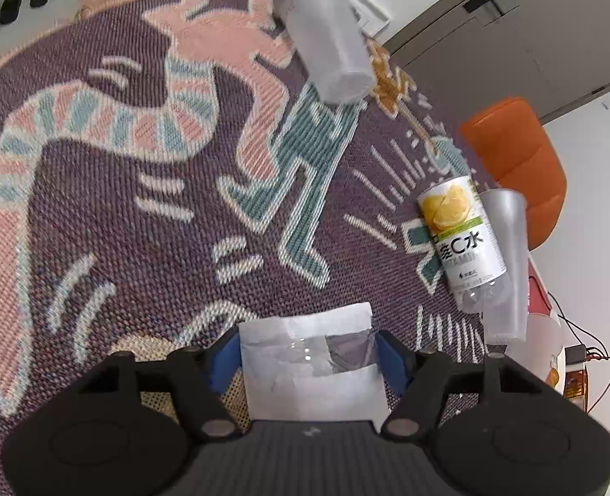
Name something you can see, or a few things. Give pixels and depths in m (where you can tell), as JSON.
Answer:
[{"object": "orange chair", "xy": [521, 164], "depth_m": 0.717}, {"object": "white label", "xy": [309, 359]}, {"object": "patterned cloth", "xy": [153, 214], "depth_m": 0.153}, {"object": "lemon-label bottle", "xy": [461, 236], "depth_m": 0.263}]

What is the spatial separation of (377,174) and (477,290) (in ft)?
0.472

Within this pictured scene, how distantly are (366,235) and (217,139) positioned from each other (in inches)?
5.25

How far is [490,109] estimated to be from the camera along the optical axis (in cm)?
61.1

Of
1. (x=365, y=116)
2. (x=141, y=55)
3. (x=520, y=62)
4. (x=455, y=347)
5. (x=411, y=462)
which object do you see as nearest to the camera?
(x=411, y=462)

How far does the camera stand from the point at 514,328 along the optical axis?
0.280 meters

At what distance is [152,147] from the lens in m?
0.163

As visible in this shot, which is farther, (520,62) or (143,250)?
(520,62)

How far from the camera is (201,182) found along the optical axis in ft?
0.577

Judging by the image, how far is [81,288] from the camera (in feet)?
0.391

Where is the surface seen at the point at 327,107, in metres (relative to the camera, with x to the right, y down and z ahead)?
(0.020, -0.130, 0.271)

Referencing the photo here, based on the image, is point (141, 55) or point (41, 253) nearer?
point (41, 253)

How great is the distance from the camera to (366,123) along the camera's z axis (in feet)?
0.992

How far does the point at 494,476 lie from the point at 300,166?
0.718 feet

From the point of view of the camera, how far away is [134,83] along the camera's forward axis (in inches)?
6.58

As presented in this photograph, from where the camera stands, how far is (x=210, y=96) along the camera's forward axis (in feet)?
0.654

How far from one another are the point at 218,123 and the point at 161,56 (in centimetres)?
7.6

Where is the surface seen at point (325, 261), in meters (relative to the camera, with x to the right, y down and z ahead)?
(0.014, 0.009, 0.214)
